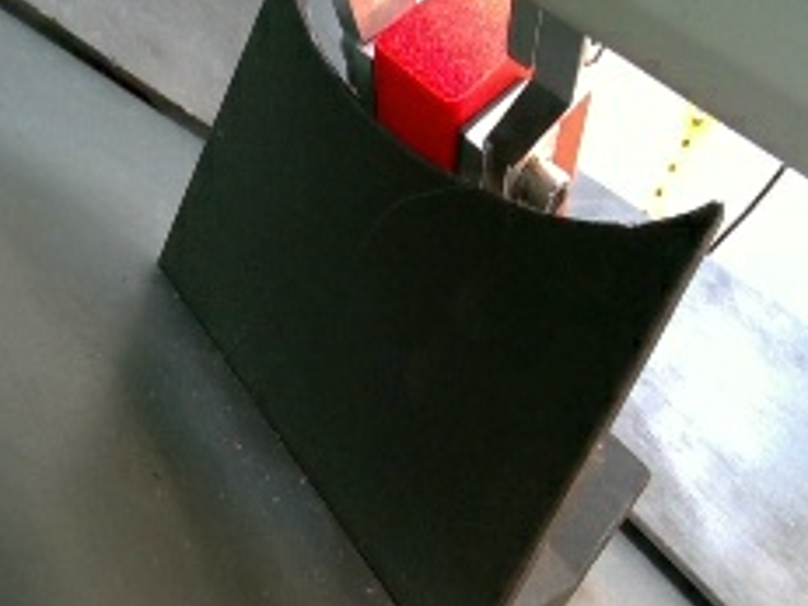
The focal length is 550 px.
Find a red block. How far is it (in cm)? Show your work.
Location: (445, 61)
Opposite edges: (400, 20), (494, 93)
Size in pixels = sqrt((494 - 400)**2 + (93 - 20)**2) = 119 px
Real size ~ 2.6 cm
Distance = focal length * real size / size in pixels = 550 * 2.6 / 119 = 12.0 cm
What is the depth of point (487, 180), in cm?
11.3
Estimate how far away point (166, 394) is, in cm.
10.7
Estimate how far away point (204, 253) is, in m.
0.148
